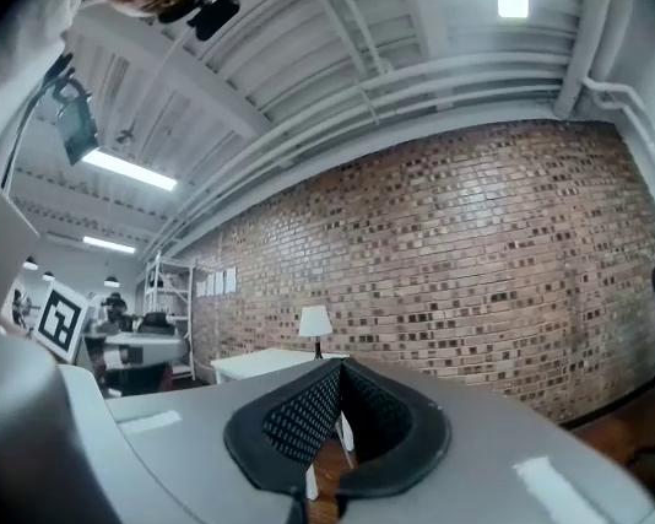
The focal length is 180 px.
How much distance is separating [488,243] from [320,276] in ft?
4.09

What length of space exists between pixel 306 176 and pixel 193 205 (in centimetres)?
194.5

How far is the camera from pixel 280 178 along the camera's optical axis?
2.04 m

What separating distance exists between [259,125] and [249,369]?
2137 mm

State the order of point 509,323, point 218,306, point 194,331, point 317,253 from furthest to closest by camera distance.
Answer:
point 194,331 → point 218,306 → point 317,253 → point 509,323

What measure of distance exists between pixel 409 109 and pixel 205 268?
3.18m

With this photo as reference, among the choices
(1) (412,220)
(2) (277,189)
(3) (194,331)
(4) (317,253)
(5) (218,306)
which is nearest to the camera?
(1) (412,220)

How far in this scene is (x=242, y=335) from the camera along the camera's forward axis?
1893 millimetres

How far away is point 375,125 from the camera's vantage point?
1.49m

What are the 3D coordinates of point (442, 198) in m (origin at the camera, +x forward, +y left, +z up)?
(1.129, -0.802, 0.460)

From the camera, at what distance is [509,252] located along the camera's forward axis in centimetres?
84.6

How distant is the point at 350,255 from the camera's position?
1413mm

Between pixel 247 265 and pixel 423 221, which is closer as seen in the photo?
pixel 423 221

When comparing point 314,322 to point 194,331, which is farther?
point 194,331

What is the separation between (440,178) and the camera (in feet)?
3.79

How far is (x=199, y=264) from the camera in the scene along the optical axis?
9.039 feet

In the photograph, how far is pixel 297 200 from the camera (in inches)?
72.09

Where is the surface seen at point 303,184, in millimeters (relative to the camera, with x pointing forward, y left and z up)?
(1838, 254, 799)

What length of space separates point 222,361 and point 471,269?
6.020 feet

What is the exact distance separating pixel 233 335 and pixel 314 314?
143.8cm

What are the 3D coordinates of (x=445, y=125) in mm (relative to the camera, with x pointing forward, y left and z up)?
(1185, -979, 1177)

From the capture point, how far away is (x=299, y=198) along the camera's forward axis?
1.82m

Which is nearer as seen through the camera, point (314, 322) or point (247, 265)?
point (314, 322)
